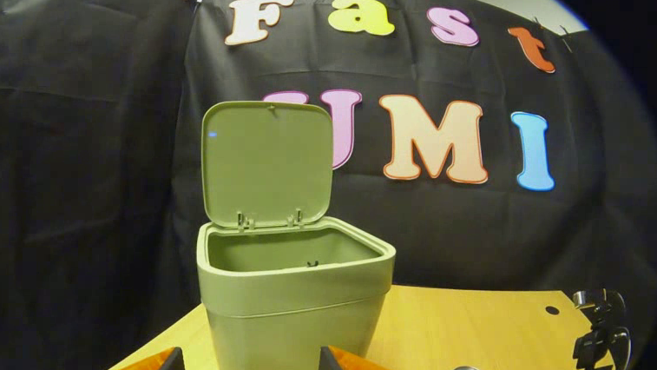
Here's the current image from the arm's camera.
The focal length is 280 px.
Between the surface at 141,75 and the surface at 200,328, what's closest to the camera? the surface at 200,328
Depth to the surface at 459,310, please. 545 mm
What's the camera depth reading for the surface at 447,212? 756 mm
